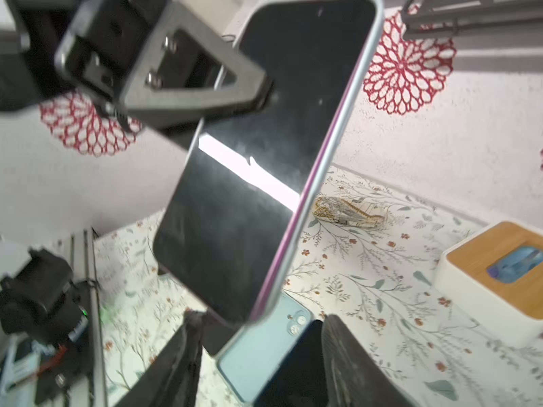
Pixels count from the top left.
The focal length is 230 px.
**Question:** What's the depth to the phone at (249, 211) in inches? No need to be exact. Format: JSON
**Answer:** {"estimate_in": 4}

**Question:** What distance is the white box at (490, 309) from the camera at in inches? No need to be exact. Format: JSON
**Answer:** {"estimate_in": 13}

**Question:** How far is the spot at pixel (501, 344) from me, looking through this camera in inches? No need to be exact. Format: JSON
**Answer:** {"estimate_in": 13}

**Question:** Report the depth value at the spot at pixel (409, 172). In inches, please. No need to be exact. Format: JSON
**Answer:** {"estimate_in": 25}

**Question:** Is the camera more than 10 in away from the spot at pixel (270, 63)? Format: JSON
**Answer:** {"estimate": false}

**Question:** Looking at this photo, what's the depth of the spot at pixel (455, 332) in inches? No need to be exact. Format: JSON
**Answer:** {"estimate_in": 13}

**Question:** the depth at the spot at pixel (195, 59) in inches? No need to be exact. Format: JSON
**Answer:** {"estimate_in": 5}

